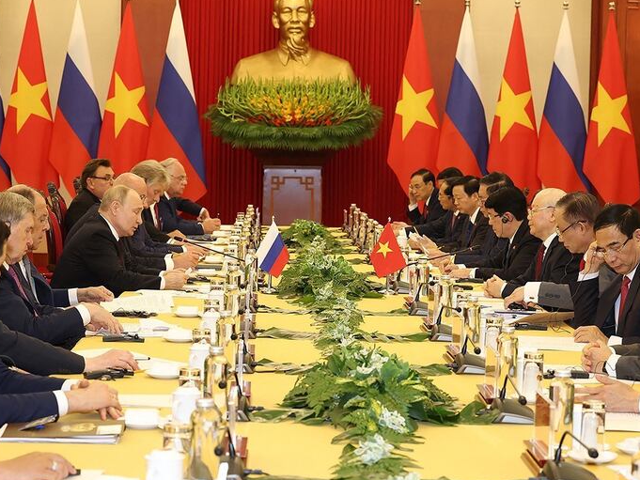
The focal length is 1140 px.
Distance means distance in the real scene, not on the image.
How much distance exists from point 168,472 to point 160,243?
6420mm

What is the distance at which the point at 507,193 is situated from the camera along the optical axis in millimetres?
6968

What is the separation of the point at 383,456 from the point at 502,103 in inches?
364

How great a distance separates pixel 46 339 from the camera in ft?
14.0

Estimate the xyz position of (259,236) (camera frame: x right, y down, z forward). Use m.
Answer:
(-0.48, -0.03, 9.06)

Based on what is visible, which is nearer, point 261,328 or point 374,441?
point 374,441

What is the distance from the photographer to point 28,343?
3651mm

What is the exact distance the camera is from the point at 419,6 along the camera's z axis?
480 inches

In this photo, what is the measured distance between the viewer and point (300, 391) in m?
3.09

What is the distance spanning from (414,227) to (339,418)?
746cm

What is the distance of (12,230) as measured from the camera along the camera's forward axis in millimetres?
4288

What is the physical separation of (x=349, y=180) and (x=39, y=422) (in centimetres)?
1016

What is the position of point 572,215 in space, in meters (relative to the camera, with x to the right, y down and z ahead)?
(1.20, -0.12, 5.40)

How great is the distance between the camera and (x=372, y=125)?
11.0m

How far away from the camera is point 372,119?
10943 mm

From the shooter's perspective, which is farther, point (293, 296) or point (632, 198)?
point (632, 198)

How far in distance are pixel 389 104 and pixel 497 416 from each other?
9965mm

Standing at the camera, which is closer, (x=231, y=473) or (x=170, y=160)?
(x=231, y=473)

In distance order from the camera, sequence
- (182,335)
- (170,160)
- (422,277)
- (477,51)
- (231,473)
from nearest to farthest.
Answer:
(231,473) → (182,335) → (422,277) → (170,160) → (477,51)

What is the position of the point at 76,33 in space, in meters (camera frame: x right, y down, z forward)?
(-2.36, -2.01, 11.10)

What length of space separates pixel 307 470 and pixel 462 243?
6.68 meters

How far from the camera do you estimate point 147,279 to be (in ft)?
20.1

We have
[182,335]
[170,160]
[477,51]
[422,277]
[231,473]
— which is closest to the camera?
[231,473]
